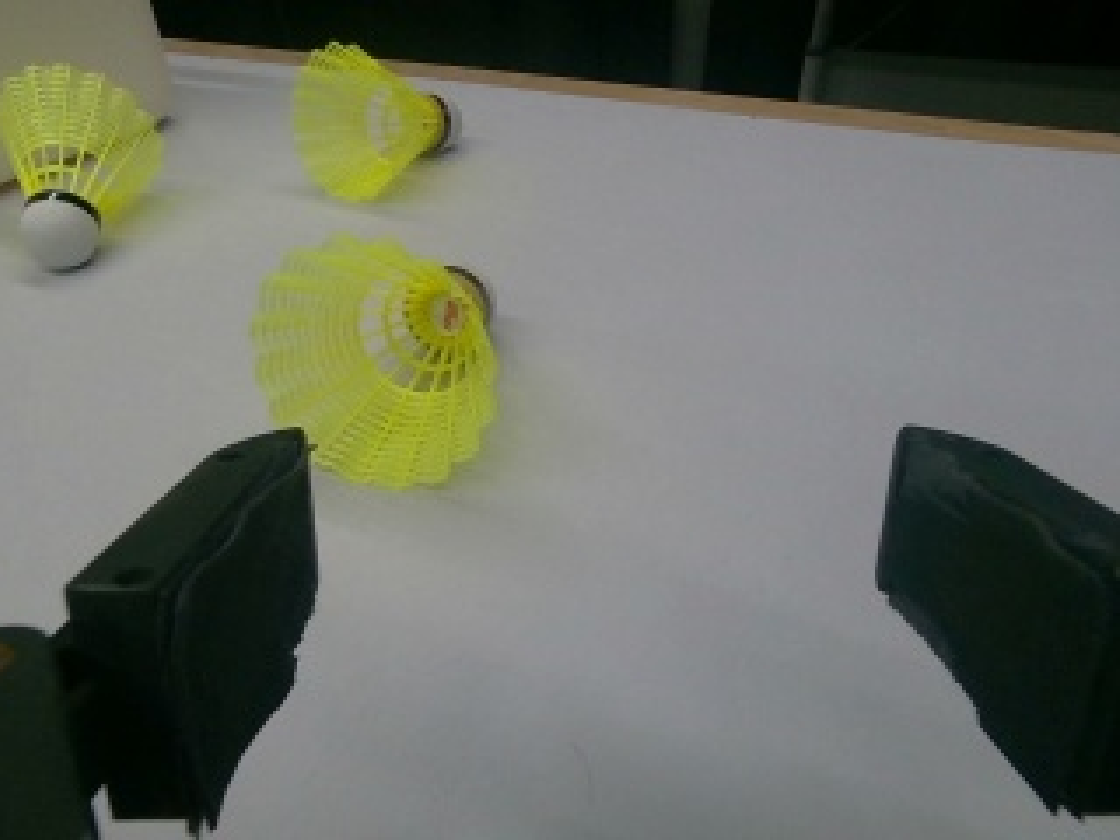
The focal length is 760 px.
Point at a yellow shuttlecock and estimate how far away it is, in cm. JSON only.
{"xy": [376, 372], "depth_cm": 22.2}
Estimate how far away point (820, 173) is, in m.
0.351
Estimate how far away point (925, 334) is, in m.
0.247
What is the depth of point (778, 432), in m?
0.212
